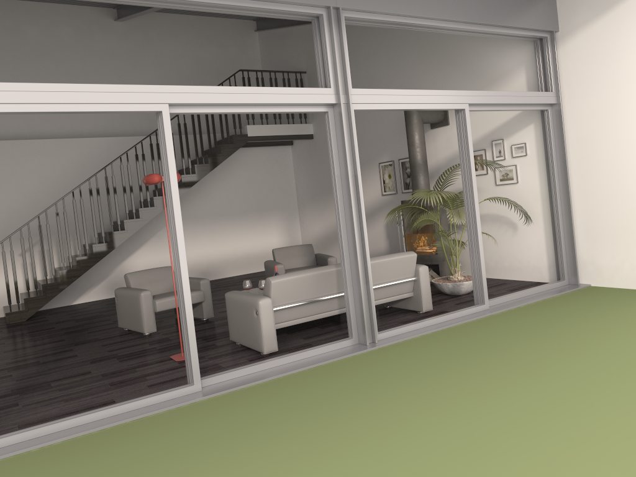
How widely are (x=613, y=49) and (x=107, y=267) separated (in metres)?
8.78

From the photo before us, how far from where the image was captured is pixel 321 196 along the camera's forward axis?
11.5 m

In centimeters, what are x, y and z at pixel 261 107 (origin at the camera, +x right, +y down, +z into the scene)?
(-48, -92, 464)

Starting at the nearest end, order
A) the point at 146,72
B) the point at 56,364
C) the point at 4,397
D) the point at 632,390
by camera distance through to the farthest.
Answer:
the point at 632,390, the point at 4,397, the point at 56,364, the point at 146,72

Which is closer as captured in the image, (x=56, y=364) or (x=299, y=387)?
(x=299, y=387)

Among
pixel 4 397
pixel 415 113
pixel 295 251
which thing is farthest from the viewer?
pixel 295 251

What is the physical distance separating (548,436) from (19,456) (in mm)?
3110

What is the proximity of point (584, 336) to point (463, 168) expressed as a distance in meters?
2.12

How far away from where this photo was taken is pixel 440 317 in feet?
18.1

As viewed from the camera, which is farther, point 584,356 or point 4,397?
point 4,397

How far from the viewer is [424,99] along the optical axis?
549 centimetres

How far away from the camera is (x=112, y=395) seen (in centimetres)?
441

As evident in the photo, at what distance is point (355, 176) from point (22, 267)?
721 cm

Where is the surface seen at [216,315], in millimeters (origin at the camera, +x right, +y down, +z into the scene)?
(-1361, 1313, 7374)

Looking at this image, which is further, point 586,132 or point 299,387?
point 586,132

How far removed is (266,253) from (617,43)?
788cm

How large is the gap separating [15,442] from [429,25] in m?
5.04

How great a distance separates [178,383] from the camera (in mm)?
4531

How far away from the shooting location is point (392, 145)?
9412 millimetres

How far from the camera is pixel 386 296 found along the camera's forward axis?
5.93 meters

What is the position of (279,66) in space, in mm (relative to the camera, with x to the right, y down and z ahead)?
(-879, -3407, 12466)

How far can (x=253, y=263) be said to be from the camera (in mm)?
11814

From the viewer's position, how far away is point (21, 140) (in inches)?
378
